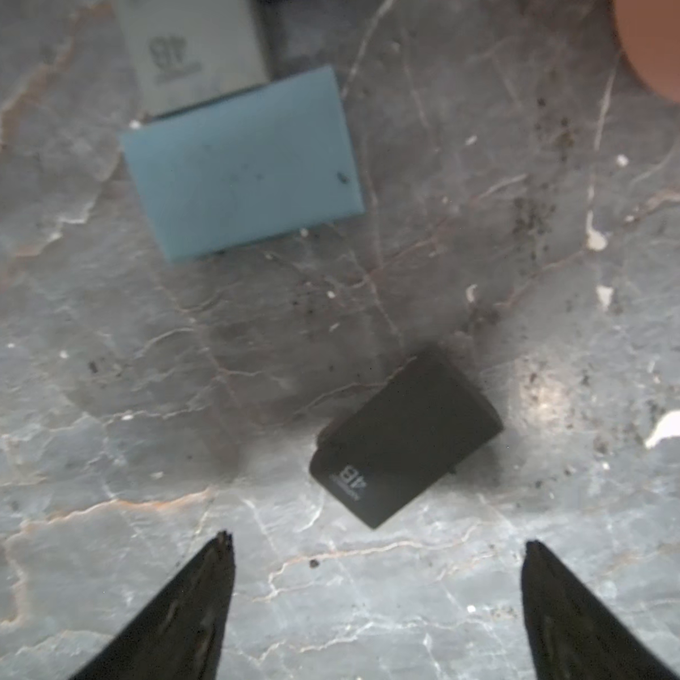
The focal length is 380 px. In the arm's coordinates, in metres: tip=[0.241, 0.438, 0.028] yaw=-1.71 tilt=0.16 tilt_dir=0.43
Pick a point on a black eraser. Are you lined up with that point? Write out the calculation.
Black eraser: at (404, 448)
Spot straight below the gripper: (387, 526)
Error right in the picture ≈ 0.004 m
Error up in the picture ≈ 0.024 m
Picture right, in the arm's axes = (cos(yaw), sin(yaw)) = (cos(-1.71), sin(-1.71)) = (-0.139, -0.990)
Picture up, in the arm's axes = (-sin(yaw), cos(yaw)) = (0.990, -0.139)
Move = error right * picture right + error up * picture up = 0.004 * (-0.139, -0.990) + 0.024 * (0.990, -0.139) = (0.023, -0.007) m
Goal = tip + move = (0.241, 0.438) + (0.023, -0.007) = (0.264, 0.431) m
Length of the move = sqrt(0.023^2 + (-0.007)^2) = 0.024 m
Lined up (within 0.02 m)? 0.024 >= 0.02, so no
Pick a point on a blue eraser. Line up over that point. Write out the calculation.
Blue eraser: at (243, 165)
Spot straight below the gripper: (387, 526)
Error right in the picture ≈ -0.030 m
Error up in the picture ≈ 0.086 m
Picture right, in the arm's axes = (cos(yaw), sin(yaw)) = (cos(-1.71), sin(-1.71)) = (-0.139, -0.990)
Picture up, in the arm's axes = (-sin(yaw), cos(yaw)) = (0.990, -0.139)
Move = error right * picture right + error up * picture up = -0.030 * (-0.139, -0.990) + 0.086 * (0.990, -0.139) = (0.089, 0.018) m
Goal = tip + move = (0.241, 0.438) + (0.089, 0.018) = (0.330, 0.456) m
Length of the move = sqrt(0.089^2 + 0.018^2) = 0.091 m
Already lined up (within 0.02 m)? 0.091 >= 0.02, so no
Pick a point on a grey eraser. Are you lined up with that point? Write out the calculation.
Grey eraser: at (193, 47)
Spot straight below the gripper: (387, 526)
Error right in the picture ≈ -0.038 m
Error up in the picture ≈ 0.105 m
Picture right, in the arm's axes = (cos(yaw), sin(yaw)) = (cos(-1.71), sin(-1.71)) = (-0.139, -0.990)
Picture up, in the arm's axes = (-sin(yaw), cos(yaw)) = (0.990, -0.139)
Move = error right * picture right + error up * picture up = -0.038 * (-0.139, -0.990) + 0.105 * (0.990, -0.139) = (0.109, 0.023) m
Goal = tip + move = (0.241, 0.438) + (0.109, 0.023) = (0.350, 0.461) m
Length of the move = sqrt(0.109^2 + 0.023^2) = 0.111 m
Lined up (within 0.02 m)? 0.111 >= 0.02, so no
